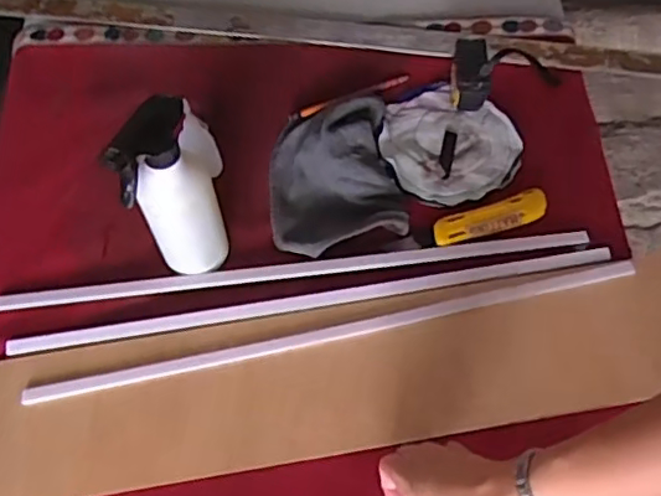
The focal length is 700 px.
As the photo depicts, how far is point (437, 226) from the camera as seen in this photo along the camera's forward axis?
74.6 centimetres

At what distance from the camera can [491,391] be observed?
0.643 m

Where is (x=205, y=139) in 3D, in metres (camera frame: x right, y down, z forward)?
(-0.135, -0.117, 0.754)

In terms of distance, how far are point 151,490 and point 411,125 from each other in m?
0.477

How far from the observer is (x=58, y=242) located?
0.761 meters

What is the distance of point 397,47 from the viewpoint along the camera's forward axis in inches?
34.36

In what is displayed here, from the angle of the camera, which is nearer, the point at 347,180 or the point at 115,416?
the point at 115,416

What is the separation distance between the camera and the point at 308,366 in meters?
0.673

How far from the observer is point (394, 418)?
2.134 feet

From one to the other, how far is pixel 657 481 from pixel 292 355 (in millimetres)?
346

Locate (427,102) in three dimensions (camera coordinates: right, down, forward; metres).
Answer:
(0.114, -0.172, 0.825)

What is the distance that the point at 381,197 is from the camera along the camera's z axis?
0.750m

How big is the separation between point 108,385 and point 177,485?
0.118 meters

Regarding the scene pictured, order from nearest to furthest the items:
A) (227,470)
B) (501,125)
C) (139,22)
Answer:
1. (227,470)
2. (501,125)
3. (139,22)

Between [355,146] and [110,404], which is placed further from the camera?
[355,146]

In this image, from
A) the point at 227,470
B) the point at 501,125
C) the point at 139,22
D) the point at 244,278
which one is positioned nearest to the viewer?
the point at 227,470

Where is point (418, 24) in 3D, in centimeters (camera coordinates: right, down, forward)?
(11.3, -28.6, 89.2)

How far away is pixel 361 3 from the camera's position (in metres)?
0.914

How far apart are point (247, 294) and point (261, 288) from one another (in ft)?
0.051

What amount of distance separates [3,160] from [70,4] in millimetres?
263

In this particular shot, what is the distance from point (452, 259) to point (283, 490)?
0.939ft

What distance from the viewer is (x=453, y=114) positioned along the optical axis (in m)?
0.813
